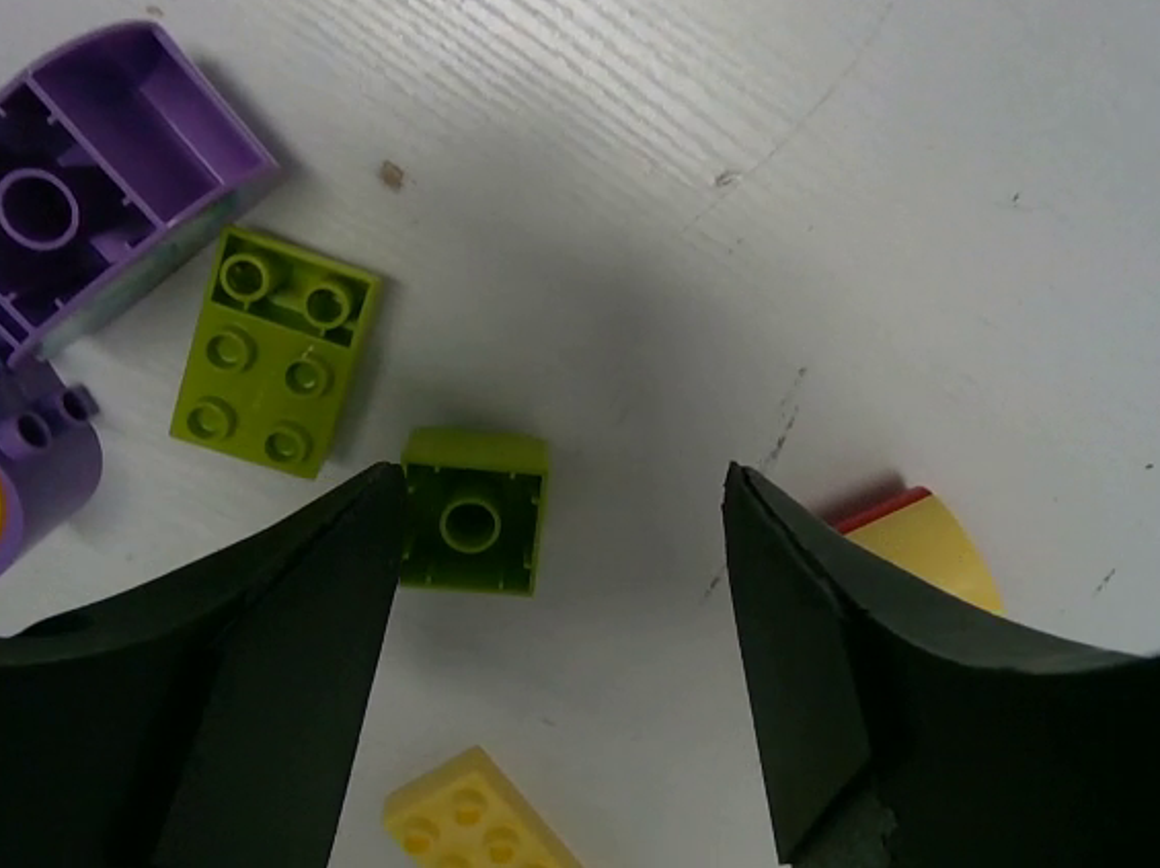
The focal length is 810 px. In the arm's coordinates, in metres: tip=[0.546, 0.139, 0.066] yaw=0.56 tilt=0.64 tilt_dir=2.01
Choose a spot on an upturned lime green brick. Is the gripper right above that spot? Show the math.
Upturned lime green brick: at (473, 509)
Going straight down, the gripper lands at: (555, 412)
Error right in the picture ≈ -0.018 m
Error up in the picture ≈ -0.018 m
Picture right, in the arm's axes = (cos(yaw), sin(yaw)) = (cos(0.56), sin(0.56)) = (0.847, 0.531)
Picture up, in the arm's axes = (-sin(yaw), cos(yaw)) = (-0.531, 0.847)
Move = error right · picture right + error up · picture up = -0.018 · (0.847, 0.531) + (-0.018) · (-0.531, 0.847) = (-0.006, -0.025) m
New position = tip + move = (0.546, 0.139) + (-0.006, -0.025) = (0.540, 0.114) m
Distance to move = √((-0.006)² + (-0.025)²) = 0.026 m
Lined up (within 0.02 m)? 0.026 ≥ 0.02, so no
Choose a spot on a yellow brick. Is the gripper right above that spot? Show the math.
Yellow brick: at (479, 821)
Going straight down, the gripper lands at: (555, 412)
Error right in the picture ≈ -0.020 m
Error up in the picture ≈ -0.113 m
Picture right, in the arm's axes = (cos(yaw), sin(yaw)) = (cos(0.56), sin(0.56)) = (0.847, 0.531)
Picture up, in the arm's axes = (-sin(yaw), cos(yaw)) = (-0.531, 0.847)
Move = error right · picture right + error up · picture up = -0.020 · (0.847, 0.531) + (-0.113) · (-0.531, 0.847) = (0.043, -0.106) m
New position = tip + move = (0.546, 0.139) + (0.043, -0.106) = (0.589, 0.033) m
Distance to move = √(0.043² + (-0.106)²) = 0.114 m
Lined up (within 0.02 m)? 0.114 ≥ 0.02, so no
